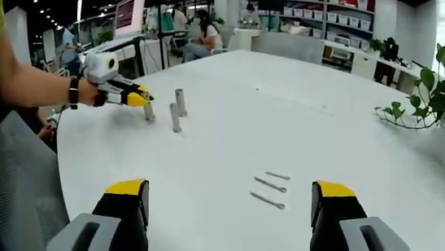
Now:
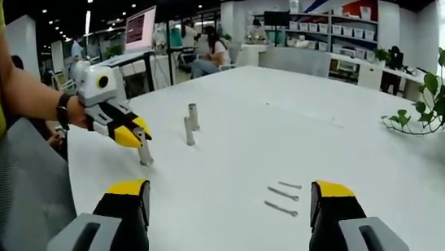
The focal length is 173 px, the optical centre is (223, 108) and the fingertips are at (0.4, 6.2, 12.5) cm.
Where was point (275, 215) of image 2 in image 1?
[262, 207]
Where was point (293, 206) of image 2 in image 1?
[280, 198]
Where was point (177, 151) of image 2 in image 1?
[164, 138]
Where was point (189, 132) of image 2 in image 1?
[176, 118]
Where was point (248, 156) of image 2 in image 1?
[236, 143]
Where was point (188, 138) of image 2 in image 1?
[174, 125]
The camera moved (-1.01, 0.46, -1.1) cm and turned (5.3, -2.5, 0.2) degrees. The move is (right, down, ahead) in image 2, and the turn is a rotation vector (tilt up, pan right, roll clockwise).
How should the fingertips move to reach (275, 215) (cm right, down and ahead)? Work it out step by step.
In image 1: (262, 207)
Lens distortion: too large to triangulate
Depth ~ 19.5 cm
Right of the camera ~ 7.1 cm
Down from the camera ~ 14.6 cm
From the fingertips = (right, down, depth) - fingertips = (7.1, 14.6, 19.5) - (0.4, 6.2, 12.5) = (6.7, 8.4, 7.0) cm
Between the fingers? no
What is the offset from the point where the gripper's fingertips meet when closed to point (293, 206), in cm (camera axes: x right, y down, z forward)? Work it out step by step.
In image 1: (280, 198)
Lens distortion: too large to triangulate
Depth ~ 20.5 cm
Right of the camera ~ 10.1 cm
Down from the camera ~ 14.2 cm
From the fingertips = (right, down, depth) - fingertips = (10.1, 14.2, 20.5) - (0.4, 6.2, 12.5) = (9.7, 8.0, 8.0) cm
Between the fingers? no
